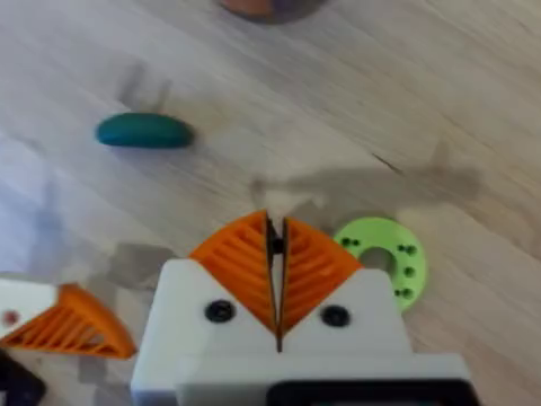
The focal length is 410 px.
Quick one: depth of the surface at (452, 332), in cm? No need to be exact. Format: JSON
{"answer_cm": 39}

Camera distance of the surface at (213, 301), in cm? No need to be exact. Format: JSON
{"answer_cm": 14}

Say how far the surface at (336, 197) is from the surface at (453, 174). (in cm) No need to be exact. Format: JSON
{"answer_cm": 11}

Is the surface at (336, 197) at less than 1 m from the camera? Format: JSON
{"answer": true}

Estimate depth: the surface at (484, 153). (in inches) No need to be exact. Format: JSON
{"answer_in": 15}

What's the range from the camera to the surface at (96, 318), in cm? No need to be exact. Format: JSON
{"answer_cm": 24}

